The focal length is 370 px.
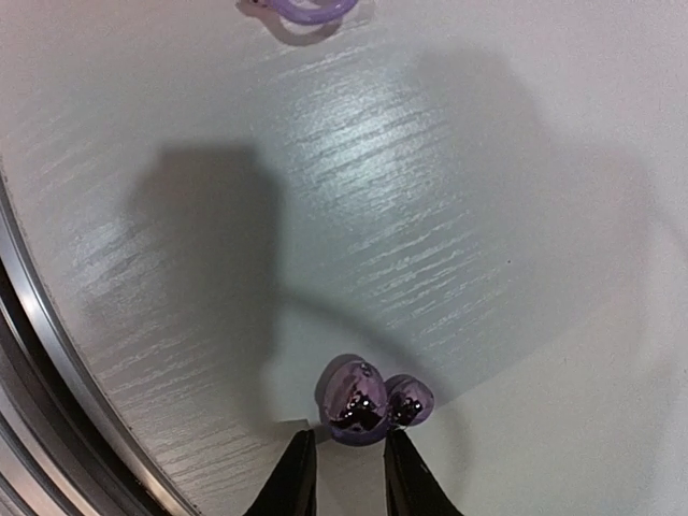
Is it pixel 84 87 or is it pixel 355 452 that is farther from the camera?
pixel 355 452

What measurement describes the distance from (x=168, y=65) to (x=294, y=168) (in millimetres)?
42

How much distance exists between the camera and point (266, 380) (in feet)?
0.306

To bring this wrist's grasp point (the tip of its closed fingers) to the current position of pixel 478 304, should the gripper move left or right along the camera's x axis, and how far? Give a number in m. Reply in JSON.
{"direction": "right", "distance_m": 0.036}

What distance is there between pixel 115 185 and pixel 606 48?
15.9 centimetres

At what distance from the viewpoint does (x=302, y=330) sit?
0.092 m

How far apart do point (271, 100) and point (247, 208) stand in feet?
0.086

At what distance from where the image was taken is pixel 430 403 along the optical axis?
9.7cm

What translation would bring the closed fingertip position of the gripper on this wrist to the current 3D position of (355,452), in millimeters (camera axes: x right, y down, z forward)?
(2, 8, 9)

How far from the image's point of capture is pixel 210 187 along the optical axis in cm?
8.2

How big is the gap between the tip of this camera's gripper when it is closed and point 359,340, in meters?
0.031

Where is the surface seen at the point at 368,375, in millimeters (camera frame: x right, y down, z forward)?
(6, 30, 90)

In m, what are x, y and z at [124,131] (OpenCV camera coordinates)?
(-0.054, -0.031, 0.075)

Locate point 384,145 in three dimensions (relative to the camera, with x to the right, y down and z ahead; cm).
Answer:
(0.9, -2.7, 8.6)

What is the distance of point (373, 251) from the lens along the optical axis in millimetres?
91

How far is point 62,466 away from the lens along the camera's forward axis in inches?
3.49

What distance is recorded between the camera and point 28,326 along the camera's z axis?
0.080 metres

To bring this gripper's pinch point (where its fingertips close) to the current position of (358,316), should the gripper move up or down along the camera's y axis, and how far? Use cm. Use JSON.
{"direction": "up", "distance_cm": 3.7}

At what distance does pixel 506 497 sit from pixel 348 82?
6.38 inches

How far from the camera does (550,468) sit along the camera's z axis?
122 millimetres

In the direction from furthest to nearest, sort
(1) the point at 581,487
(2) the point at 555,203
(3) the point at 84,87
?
(1) the point at 581,487
(2) the point at 555,203
(3) the point at 84,87

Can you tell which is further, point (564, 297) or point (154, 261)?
point (564, 297)

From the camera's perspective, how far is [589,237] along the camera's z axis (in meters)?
0.102

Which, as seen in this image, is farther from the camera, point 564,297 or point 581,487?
point 581,487

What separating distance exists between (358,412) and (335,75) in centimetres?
8.3

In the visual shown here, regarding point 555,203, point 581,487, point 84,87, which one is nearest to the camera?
point 84,87

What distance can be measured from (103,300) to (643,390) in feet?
0.707
